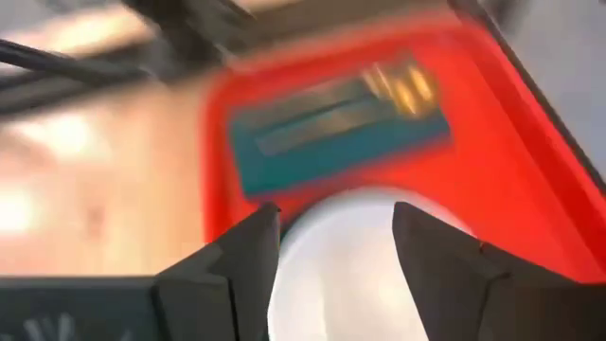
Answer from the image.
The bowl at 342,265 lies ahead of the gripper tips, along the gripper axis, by 11.4 centimeters.
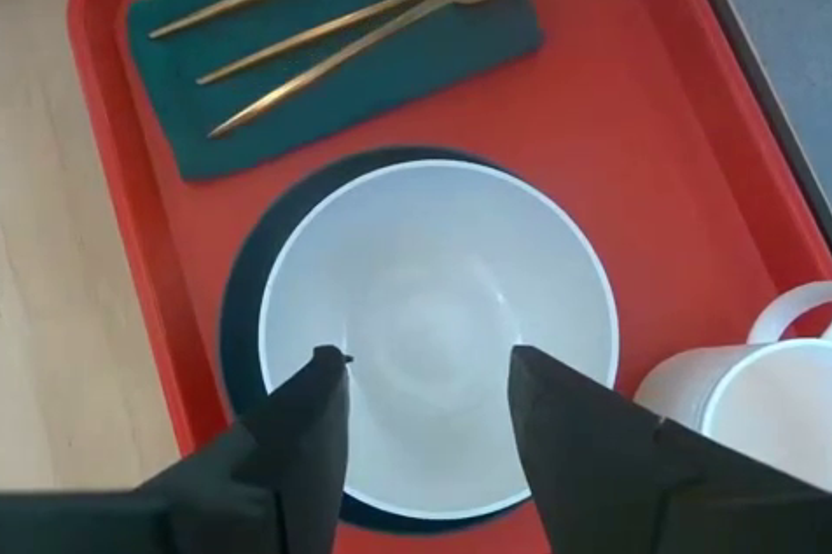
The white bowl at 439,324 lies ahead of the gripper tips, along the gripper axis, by 17.4 centimeters.
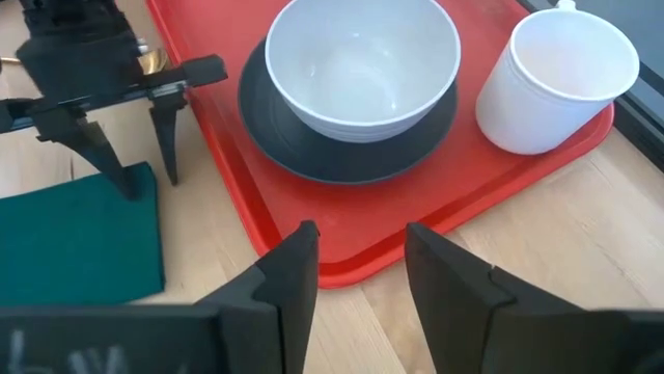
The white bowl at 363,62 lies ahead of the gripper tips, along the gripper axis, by 24.8 centimeters.
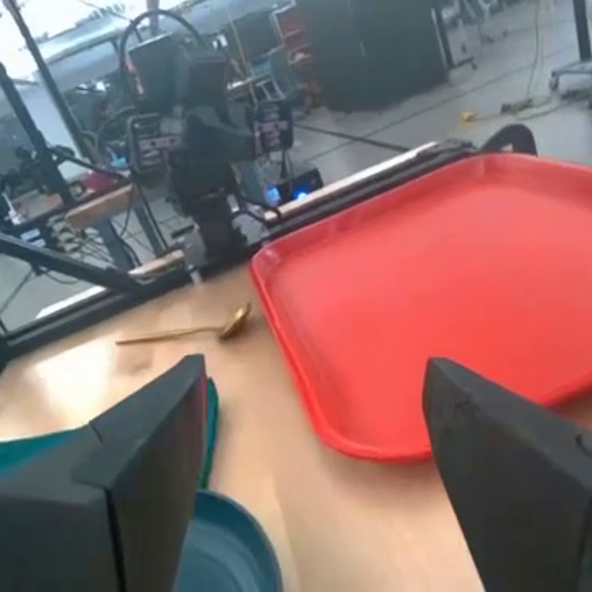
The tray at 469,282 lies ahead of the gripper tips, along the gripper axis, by 36.1 centimeters.
